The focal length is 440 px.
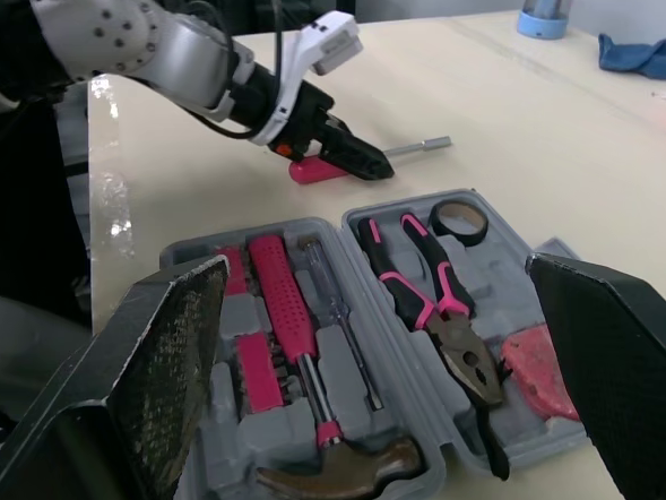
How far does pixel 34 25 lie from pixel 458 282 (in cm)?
29.7

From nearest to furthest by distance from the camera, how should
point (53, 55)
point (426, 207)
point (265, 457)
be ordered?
1. point (265, 457)
2. point (53, 55)
3. point (426, 207)

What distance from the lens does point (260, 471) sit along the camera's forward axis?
0.658ft

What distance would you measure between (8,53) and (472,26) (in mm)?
730

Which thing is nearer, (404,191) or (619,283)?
(619,283)

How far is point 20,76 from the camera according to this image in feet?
0.868

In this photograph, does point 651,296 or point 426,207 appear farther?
point 426,207

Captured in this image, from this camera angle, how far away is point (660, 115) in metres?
0.534

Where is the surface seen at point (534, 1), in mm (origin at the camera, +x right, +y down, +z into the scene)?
(334, -412, 715)

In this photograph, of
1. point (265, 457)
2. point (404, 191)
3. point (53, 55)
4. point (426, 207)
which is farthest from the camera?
point (404, 191)

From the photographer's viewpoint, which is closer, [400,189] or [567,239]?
[567,239]

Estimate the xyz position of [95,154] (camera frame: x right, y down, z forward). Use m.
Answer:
(-0.227, -0.092, 0.420)

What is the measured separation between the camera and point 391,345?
24.9cm

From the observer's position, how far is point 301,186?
0.387 meters

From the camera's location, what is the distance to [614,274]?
7.8cm

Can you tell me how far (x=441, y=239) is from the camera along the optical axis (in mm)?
316

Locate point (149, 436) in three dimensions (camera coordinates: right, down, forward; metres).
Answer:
(-0.026, 0.026, 0.062)

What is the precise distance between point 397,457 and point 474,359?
74 mm

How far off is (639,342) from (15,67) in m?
0.330

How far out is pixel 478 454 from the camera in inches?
8.39

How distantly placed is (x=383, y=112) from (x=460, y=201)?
19.9cm

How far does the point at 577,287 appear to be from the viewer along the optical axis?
82 mm
